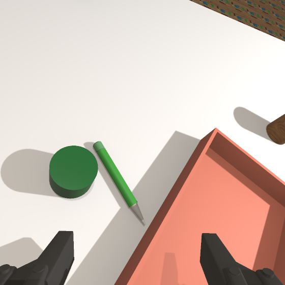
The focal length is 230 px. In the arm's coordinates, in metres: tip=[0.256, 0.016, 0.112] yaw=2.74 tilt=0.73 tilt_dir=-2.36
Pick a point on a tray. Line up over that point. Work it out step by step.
Tray: pixel (213, 206)
Spot straight below the gripper: (113, 251)
Offset right in the picture ~ 0.101 m
Offset up in the picture ~ 0.045 m
Picture right, in the arm's axes = (cos(yaw), sin(yaw)) = (cos(2.74), sin(2.74)) = (-0.920, 0.391)
Picture up, in the arm's axes = (-sin(yaw), cos(yaw)) = (-0.391, -0.920)
Move = offset right * picture right + offset up * picture up = 0.101 * (-0.920, 0.391) + 0.045 * (-0.391, -0.920) = (-0.111, -0.002) m
Goal = tip + move = (0.256, 0.016) + (-0.111, -0.002) = (0.145, 0.014) m
Length of the move = sqrt((-0.111)**2 + (-0.002)**2) = 0.111 m
Lined up already (within 0.02 m)? 0.111 >= 0.02, so no
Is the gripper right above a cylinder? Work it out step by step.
Cylinder: pixel (72, 171)
Spot straight below the gripper: (113, 251)
Offset right in the picture ~ -0.043 m
Offset up in the picture ~ 0.053 m
Picture right, in the arm's axes = (cos(yaw), sin(yaw)) = (cos(2.74), sin(2.74)) = (-0.920, 0.391)
Picture up, in the arm's axes = (-sin(yaw), cos(yaw)) = (-0.391, -0.920)
Move = offset right * picture right + offset up * picture up = -0.043 * (-0.920, 0.391) + 0.053 * (-0.391, -0.920) = (0.019, -0.066) m
Goal = tip + move = (0.256, 0.016) + (0.019, -0.066) = (0.275, -0.050) m
Length of the move = sqrt(0.019**2 + (-0.066)**2) = 0.069 m
Lined up (within 0.02 m)? 0.069 >= 0.02, so no
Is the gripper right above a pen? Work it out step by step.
Pen: pixel (118, 179)
Spot straight below the gripper: (113, 251)
Offset right in the picture ~ -0.002 m
Offset up in the picture ~ 0.059 m
Picture right, in the arm's axes = (cos(yaw), sin(yaw)) = (cos(2.74), sin(2.74)) = (-0.920, 0.391)
Picture up, in the arm's axes = (-sin(yaw), cos(yaw)) = (-0.391, -0.920)
Move = offset right * picture right + offset up * picture up = -0.002 * (-0.920, 0.391) + 0.059 * (-0.391, -0.920) = (-0.021, -0.055) m
Goal = tip + move = (0.256, 0.016) + (-0.021, -0.055) = (0.235, -0.039) m
Length of the move = sqrt((-0.021)**2 + (-0.055)**2) = 0.059 m
Lined up (within 0.02 m)? 0.059 >= 0.02, so no
